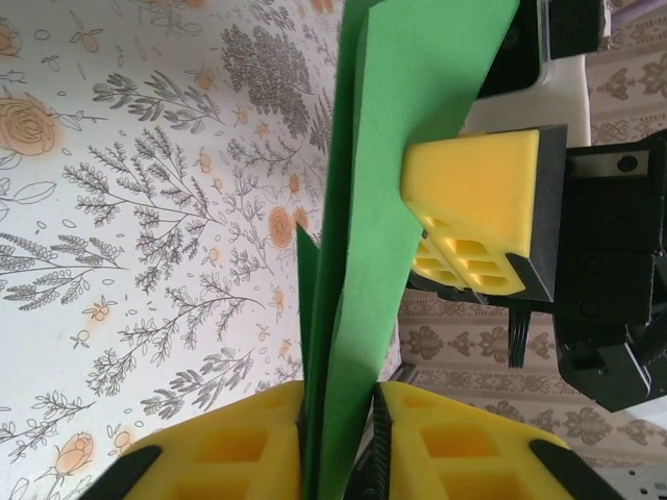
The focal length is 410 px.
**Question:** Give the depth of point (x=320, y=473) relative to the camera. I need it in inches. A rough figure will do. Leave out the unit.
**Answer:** 3

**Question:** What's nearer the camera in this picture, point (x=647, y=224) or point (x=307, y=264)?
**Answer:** point (x=307, y=264)

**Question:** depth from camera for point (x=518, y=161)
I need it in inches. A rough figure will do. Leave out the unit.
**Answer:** 4

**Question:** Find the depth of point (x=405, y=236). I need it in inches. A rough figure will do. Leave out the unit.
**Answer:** 4

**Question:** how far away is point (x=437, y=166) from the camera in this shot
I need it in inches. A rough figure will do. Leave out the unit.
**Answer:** 4

